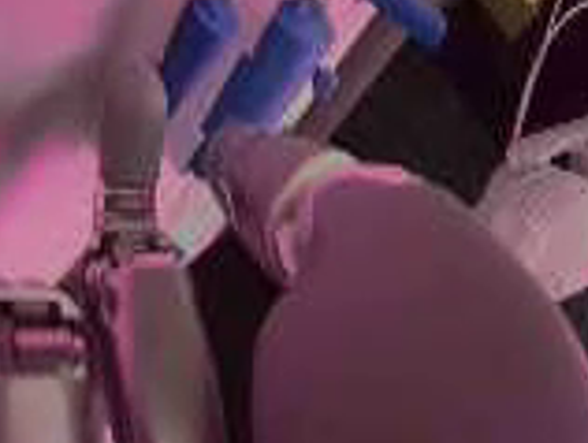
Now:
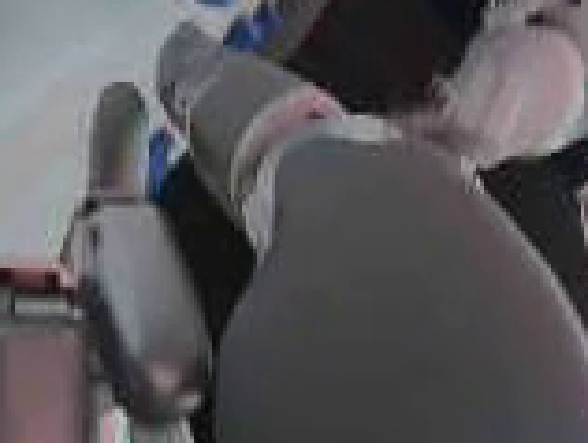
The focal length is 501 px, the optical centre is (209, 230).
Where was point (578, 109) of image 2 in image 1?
out of view
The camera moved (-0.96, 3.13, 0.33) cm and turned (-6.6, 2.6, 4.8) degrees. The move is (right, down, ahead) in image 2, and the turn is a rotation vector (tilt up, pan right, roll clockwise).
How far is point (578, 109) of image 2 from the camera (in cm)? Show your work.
Match in image 1: out of view, so can't triangulate
Depth by eye ~ 32.8 cm
